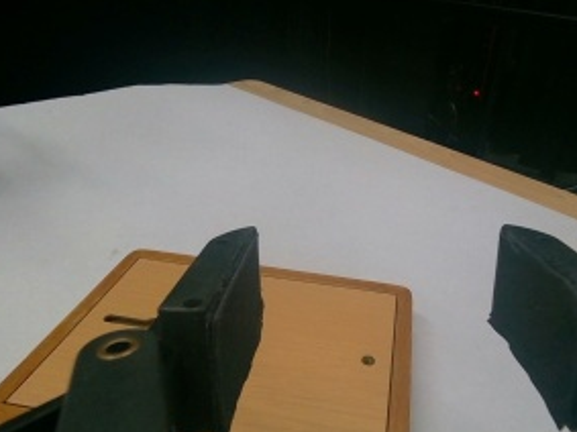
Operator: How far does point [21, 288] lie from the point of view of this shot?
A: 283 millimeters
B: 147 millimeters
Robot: A
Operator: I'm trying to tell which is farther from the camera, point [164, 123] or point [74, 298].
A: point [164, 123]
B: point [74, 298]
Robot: A
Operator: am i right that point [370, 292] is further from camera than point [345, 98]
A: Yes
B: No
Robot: B
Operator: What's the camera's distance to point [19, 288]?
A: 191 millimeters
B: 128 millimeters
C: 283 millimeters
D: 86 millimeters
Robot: C
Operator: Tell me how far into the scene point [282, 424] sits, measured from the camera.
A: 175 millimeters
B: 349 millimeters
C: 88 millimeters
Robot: A
